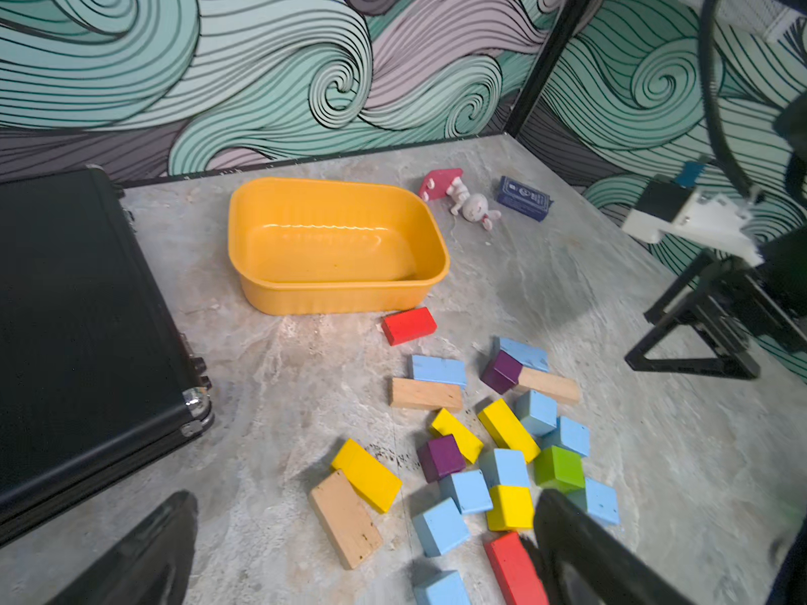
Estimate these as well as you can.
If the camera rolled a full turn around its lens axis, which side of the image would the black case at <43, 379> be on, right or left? left
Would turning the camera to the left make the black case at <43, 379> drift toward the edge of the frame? no
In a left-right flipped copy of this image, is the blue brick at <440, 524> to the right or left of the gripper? left
